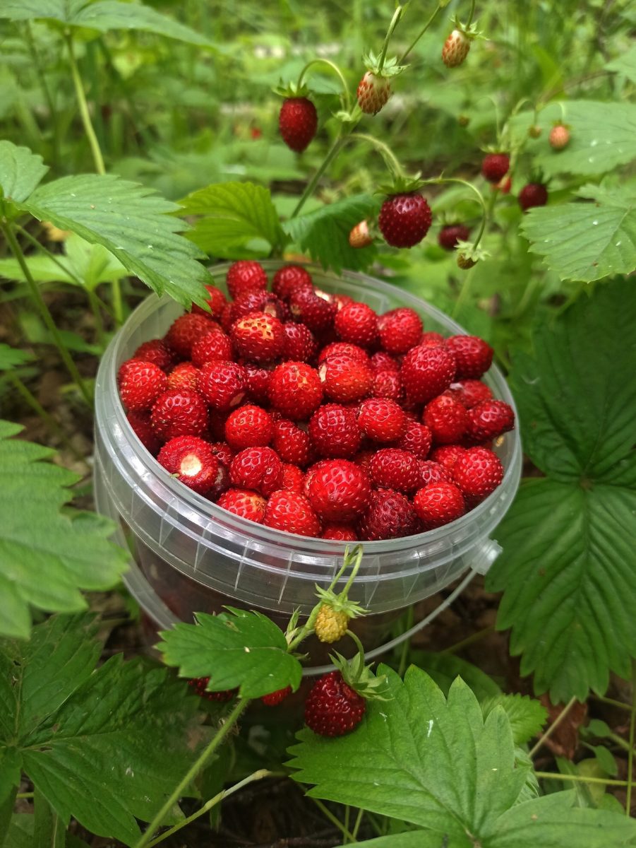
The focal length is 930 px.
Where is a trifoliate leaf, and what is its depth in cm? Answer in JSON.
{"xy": [232, 653], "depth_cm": 20.8}
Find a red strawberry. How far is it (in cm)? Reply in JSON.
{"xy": [333, 707], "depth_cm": 22.6}
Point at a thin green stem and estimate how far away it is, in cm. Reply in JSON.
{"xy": [85, 107], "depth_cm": 34.3}
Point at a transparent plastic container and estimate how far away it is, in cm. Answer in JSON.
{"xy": [258, 552], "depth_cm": 22.9}
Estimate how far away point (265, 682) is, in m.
0.206
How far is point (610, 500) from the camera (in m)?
0.283
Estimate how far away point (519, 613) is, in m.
0.280
